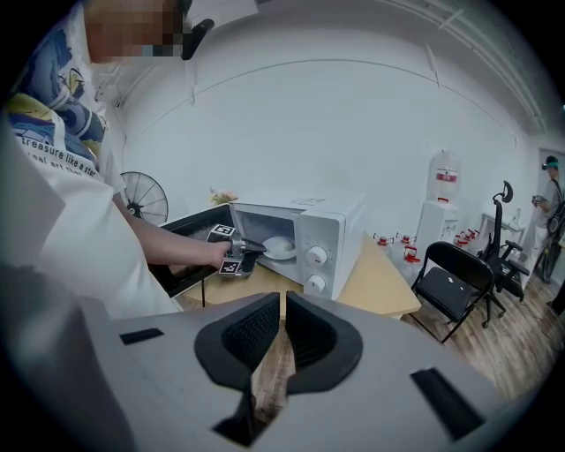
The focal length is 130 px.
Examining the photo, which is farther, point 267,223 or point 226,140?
point 226,140

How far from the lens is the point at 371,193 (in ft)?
3.177

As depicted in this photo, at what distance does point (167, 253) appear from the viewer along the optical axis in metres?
0.264

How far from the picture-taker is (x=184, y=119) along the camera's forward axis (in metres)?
1.023

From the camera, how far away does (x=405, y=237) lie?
3.227 feet

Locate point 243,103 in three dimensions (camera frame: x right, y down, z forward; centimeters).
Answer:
(-34.4, -105.5, 89.9)

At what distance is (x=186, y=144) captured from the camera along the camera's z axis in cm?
111.1

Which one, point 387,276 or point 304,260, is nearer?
point 304,260

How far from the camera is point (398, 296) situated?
0.951ft

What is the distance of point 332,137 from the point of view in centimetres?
88.9

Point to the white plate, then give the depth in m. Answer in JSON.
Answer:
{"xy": [279, 248], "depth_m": 0.503}

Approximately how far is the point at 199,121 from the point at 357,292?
1764 millimetres

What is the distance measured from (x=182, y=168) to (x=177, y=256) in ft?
4.755

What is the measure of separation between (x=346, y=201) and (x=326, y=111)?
39.08 inches

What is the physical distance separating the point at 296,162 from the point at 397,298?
1035 millimetres

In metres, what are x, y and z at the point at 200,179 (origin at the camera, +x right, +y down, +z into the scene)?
(-0.845, -0.468, 1.214)

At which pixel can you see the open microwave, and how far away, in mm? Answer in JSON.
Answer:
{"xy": [333, 220], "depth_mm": 212}

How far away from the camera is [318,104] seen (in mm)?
817

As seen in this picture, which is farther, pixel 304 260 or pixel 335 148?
pixel 335 148
